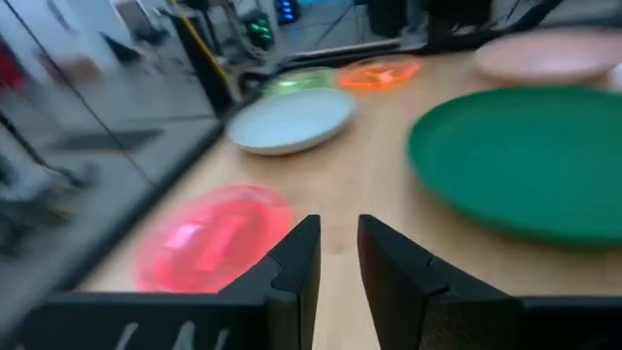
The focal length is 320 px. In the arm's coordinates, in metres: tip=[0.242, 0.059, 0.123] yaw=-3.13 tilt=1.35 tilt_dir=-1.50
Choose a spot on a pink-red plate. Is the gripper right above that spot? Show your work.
Pink-red plate: at (215, 238)
Spot straight below the gripper: below the picture
Gap right in the picture ≈ -0.147 m
Gap up in the picture ≈ 0.159 m
Picture right, in the arm's axes = (cos(yaw), sin(yaw)) = (cos(-3.13), sin(-3.13)) = (-1.000, -0.012)
Picture up, in the arm's axes = (-sin(yaw), cos(yaw)) = (0.012, -1.000)
Move = gap right · picture right + gap up · picture up = -0.147 · (-1.000, -0.012) + 0.159 · (0.012, -1.000) = (0.149, -0.157) m
New position = tip + move = (0.242, 0.059) + (0.149, -0.157) = (0.391, -0.098) m
Distance to move = √(0.149² + (-0.157)²) = 0.216 m
Lined up (within 0.02 m)? 0.216 ≥ 0.02, so no
